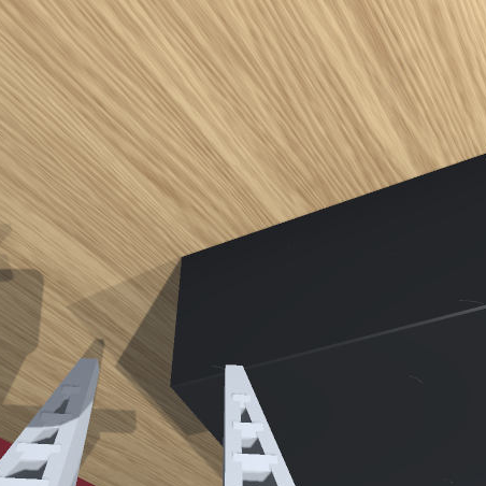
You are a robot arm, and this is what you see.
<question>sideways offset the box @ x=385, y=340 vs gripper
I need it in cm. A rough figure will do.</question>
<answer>Right by 8 cm.</answer>
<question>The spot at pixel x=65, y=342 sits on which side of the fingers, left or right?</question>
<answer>Left.</answer>
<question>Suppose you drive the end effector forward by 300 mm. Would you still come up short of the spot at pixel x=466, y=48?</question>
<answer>Nope.</answer>
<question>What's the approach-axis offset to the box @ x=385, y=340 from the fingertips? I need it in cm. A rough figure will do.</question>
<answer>5 cm.</answer>
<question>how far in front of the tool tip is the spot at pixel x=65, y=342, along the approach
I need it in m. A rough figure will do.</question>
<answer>0.14 m.</answer>
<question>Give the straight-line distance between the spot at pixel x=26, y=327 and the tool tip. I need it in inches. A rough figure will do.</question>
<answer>9 in.</answer>
